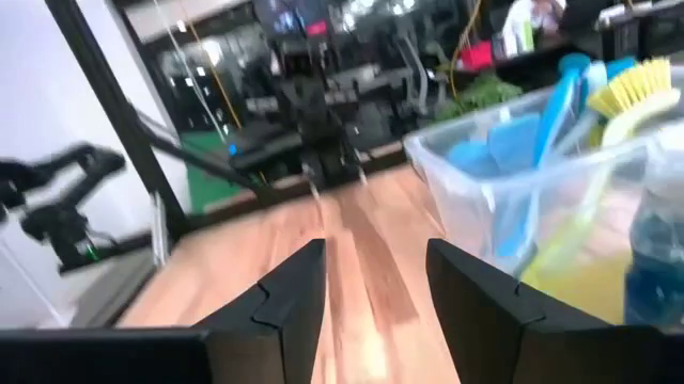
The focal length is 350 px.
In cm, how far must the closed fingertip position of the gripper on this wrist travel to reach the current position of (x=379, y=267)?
33.6

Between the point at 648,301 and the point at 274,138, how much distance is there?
1057mm

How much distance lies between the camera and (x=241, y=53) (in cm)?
339.4

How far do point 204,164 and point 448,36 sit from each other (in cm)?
291.6

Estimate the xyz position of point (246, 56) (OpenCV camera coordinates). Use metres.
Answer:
(-1.011, -1.342, 3.396)

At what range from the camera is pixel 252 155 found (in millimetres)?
1048

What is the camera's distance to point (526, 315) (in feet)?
0.198

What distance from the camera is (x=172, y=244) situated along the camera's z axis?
731mm

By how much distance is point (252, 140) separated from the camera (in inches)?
46.54

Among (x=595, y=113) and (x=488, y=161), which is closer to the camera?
(x=595, y=113)

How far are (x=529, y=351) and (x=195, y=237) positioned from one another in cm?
77.2

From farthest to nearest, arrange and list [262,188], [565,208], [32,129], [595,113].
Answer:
[32,129] → [262,188] → [595,113] → [565,208]

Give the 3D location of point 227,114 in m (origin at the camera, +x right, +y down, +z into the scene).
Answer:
(-1.269, -0.807, 3.597)

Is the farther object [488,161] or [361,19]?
[361,19]

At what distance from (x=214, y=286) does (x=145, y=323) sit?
99 millimetres

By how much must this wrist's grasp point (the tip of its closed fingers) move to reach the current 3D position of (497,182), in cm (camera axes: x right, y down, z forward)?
(8.3, -2.4, 10.7)

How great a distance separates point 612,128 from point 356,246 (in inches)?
12.85

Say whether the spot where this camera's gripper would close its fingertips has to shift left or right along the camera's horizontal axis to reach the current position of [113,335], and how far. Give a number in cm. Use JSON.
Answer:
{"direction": "left", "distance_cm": 3.5}

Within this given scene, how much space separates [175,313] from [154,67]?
3.721 metres

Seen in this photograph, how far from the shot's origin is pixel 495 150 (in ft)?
1.504

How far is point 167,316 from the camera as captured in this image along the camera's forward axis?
1.575 ft

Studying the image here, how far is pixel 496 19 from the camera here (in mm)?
2374

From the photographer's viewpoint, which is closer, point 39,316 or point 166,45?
point 39,316

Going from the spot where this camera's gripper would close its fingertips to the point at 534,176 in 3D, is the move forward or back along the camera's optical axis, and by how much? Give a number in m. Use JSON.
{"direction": "forward", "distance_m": 0.099}

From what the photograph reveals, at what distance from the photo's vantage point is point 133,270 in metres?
0.676

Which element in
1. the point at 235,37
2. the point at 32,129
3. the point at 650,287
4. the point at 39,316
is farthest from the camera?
the point at 235,37

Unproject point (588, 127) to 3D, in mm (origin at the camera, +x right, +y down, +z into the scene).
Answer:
(239, -64, 342)
